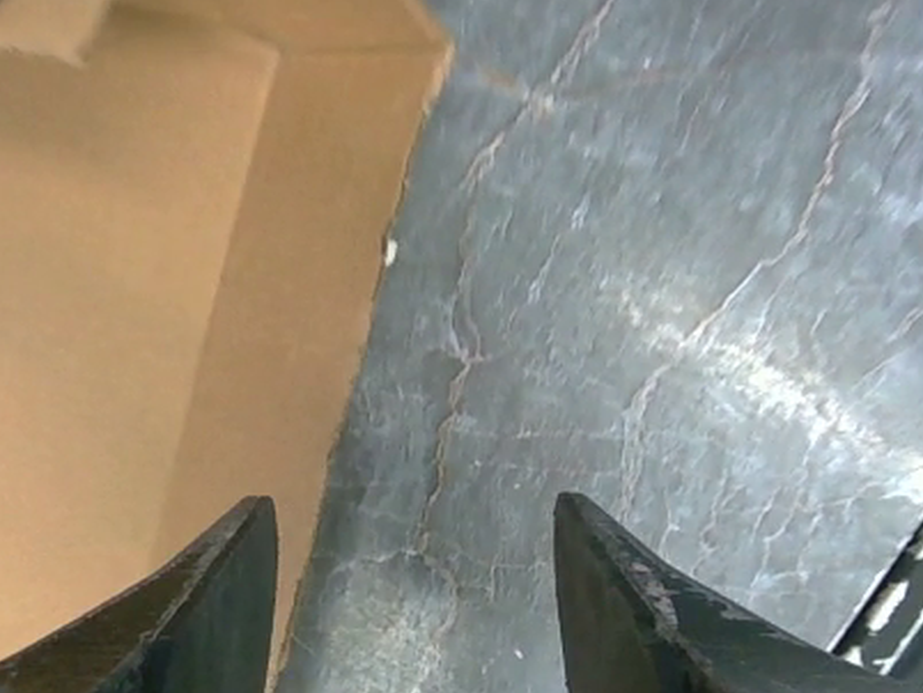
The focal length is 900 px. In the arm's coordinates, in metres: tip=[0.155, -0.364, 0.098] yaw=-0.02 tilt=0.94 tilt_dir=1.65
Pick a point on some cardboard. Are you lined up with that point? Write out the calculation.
Cardboard: pixel (14, 310)
Where the gripper would land, going straight down: (451, 494)
Gap right in the picture ~ -0.120 m
Gap up in the picture ~ 0.051 m
Picture right, in the arm's axes = (cos(yaw), sin(yaw)) = (cos(-0.02), sin(-0.02)) = (1.000, -0.020)
Picture up, in the arm's axes = (-sin(yaw), cos(yaw)) = (0.020, 1.000)
Move = gap right * picture right + gap up * picture up = -0.120 * (1.000, -0.020) + 0.051 * (0.020, 1.000) = (-0.119, 0.053) m
Goal = tip + move = (0.155, -0.364) + (-0.119, 0.053) = (0.036, -0.311) m
Distance to move = sqrt((-0.119)**2 + 0.053**2) = 0.130 m
Lined up (within 0.02 m)? 0.130 >= 0.02, so no
